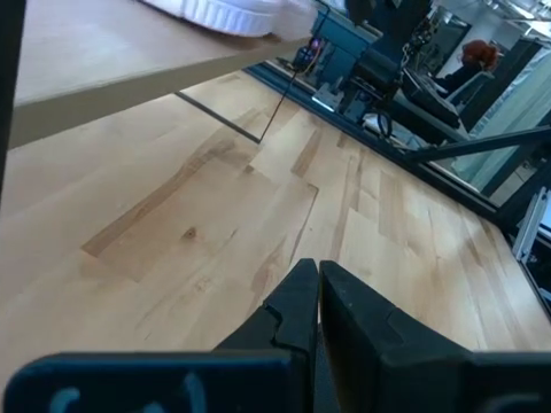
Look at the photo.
Find out if pixel (361,130) is farther than 40 cm from the camera
Return a boolean. True
Find out if pixel (1,318) is farther than 30 cm from the camera
Return a boolean. False
Find out if pixel (49,285) is farther than 30 cm from the camera
Return a boolean. False
Find out if pixel (114,203) is farther than 50 cm from the camera
Return a boolean. False
Find out if pixel (512,271) is farther than 30 cm from the camera
Return a boolean. True
